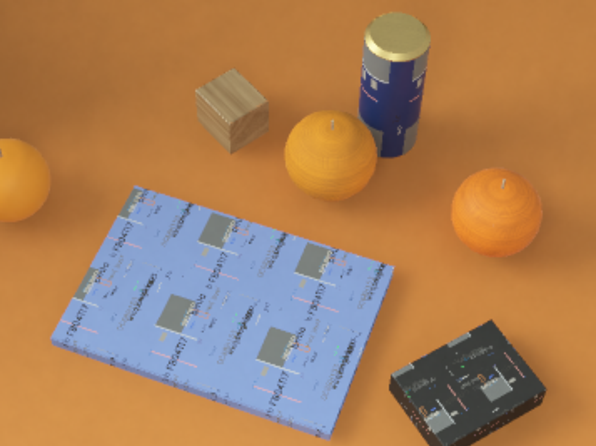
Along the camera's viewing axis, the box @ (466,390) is 94.6 cm out.
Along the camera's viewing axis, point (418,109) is 106.3 cm out.
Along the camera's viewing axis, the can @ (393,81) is 101.5 cm out.
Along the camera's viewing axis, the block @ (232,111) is 107.6 cm out.
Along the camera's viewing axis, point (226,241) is 103.8 cm out.
